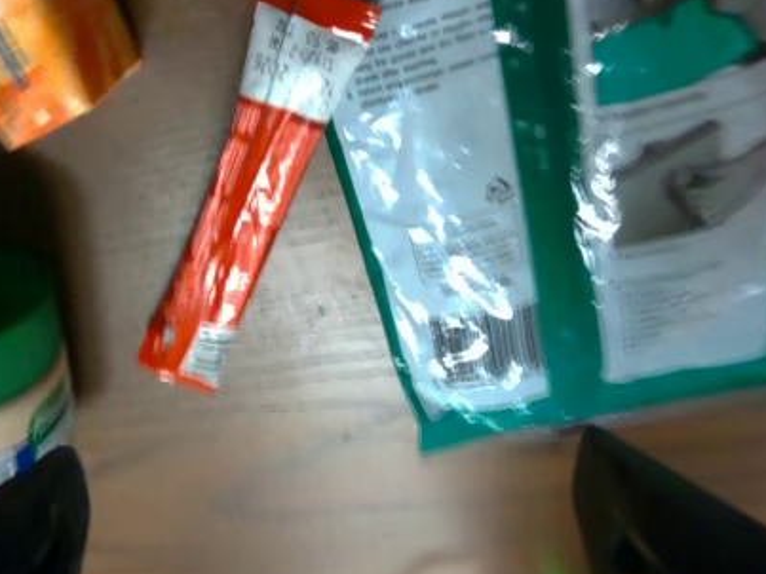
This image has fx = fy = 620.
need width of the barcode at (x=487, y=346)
36 millimeters
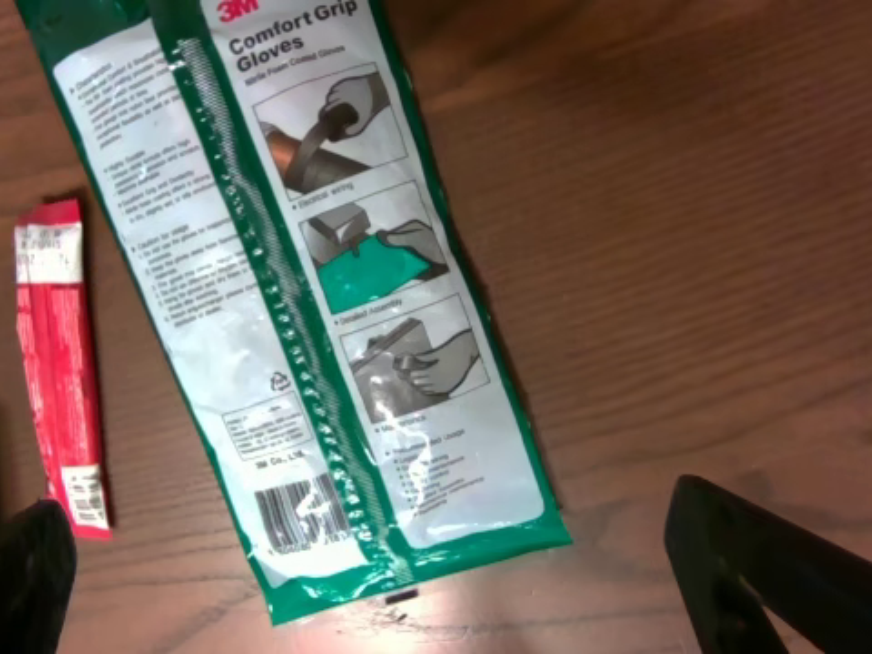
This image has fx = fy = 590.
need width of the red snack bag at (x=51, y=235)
30 millimeters
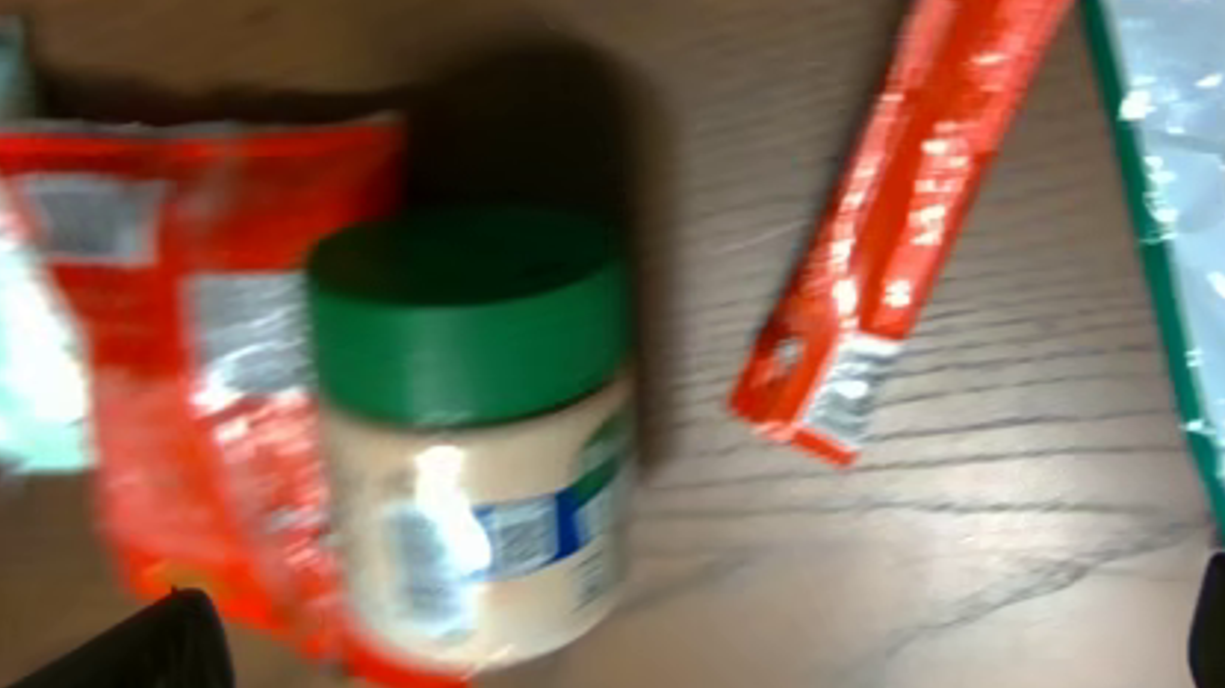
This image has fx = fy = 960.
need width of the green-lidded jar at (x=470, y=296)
60 millimeters
